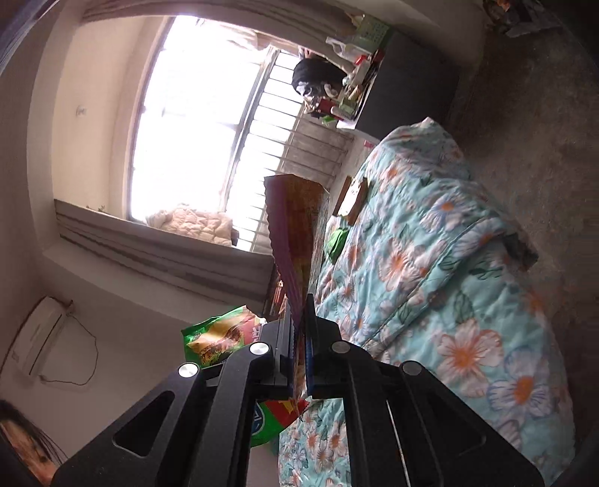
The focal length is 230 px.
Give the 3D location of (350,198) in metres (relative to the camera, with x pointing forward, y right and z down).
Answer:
(0.419, 0.101, -0.092)

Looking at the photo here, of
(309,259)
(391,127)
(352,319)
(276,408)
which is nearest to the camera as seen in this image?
(309,259)

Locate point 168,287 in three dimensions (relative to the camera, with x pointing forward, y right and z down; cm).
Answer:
(151.5, -95.6, 29.6)

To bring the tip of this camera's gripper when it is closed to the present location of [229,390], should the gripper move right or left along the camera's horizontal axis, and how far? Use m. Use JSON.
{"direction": "left", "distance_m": 0.020}

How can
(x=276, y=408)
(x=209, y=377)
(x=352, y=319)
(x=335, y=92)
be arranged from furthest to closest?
1. (x=335, y=92)
2. (x=352, y=319)
3. (x=276, y=408)
4. (x=209, y=377)

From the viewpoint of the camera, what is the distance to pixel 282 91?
6.082 ft

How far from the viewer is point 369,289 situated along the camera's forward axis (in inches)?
11.49

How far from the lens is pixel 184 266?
1.56 m

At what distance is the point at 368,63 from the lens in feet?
2.50

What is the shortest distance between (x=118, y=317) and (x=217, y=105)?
7.228 feet

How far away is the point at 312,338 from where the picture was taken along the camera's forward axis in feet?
0.27

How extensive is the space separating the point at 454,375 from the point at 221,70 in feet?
8.95

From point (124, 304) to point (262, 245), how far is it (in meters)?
1.82

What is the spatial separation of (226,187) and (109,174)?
170.6cm

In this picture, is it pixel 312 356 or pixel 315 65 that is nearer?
pixel 312 356

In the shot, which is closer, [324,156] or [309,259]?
[309,259]

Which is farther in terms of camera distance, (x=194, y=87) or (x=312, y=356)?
(x=194, y=87)

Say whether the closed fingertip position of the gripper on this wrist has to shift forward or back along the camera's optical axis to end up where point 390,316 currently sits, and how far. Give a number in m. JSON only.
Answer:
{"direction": "forward", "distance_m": 0.109}

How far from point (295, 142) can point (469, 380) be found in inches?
92.72

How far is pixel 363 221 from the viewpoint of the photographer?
14.25 inches

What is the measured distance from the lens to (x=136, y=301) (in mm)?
1287

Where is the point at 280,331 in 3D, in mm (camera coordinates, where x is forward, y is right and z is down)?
(90, -7, 34)

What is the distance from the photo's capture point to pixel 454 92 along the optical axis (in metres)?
0.74

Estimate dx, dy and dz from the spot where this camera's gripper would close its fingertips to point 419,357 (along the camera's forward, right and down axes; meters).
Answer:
(0.053, 0.117, 0.070)

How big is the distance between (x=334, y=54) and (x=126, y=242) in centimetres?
184.1

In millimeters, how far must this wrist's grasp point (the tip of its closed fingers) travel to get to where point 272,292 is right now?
1385

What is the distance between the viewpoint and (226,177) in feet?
7.58
